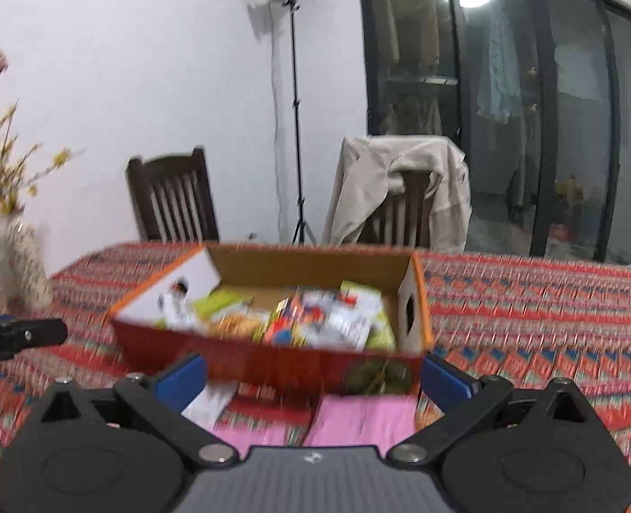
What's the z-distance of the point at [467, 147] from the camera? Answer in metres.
1.76 metres
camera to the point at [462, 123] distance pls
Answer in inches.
68 inches
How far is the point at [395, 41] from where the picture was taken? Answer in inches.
69 inches
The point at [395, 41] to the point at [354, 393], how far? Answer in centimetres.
217 centimetres
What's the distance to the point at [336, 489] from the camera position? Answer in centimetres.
4 centimetres
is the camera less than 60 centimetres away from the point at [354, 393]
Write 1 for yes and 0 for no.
1
